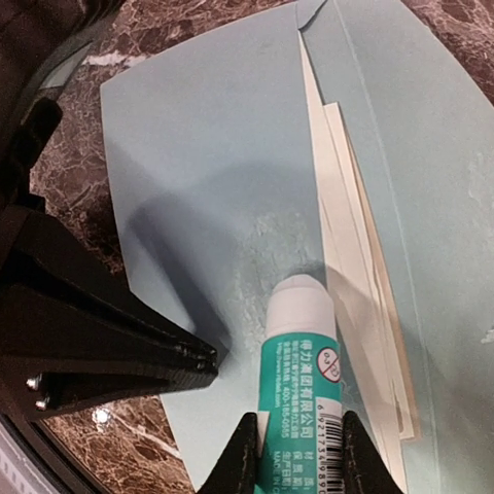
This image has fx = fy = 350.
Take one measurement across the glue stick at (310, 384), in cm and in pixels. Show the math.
Actual span ≈ 2.1 cm
Edge pixels: (260, 384), (340, 384)
Span in the image = 340 − 260 = 80 px
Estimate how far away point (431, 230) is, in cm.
11.0
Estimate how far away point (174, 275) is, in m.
0.132
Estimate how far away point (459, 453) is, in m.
0.109
